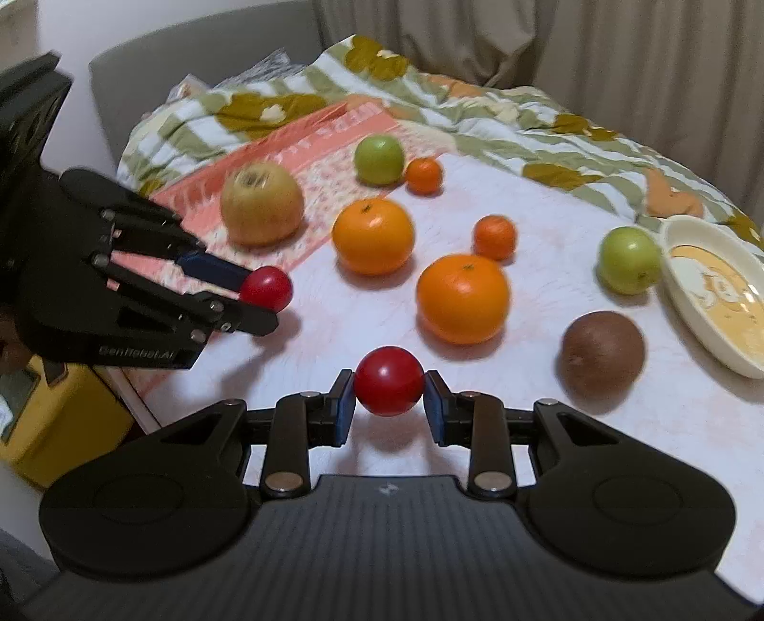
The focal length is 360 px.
<question>Which side edge of the image does the kiwi manage to be nearer to than the larger red fruit @ (388, 378), left or right? Return JSON.</question>
<answer>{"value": "right"}</answer>
<question>Which object has less sideways clearance from the picture's right border, the larger red fruit @ (388, 378) or the kiwi? Return JSON.</question>
<answer>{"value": "the kiwi"}</answer>
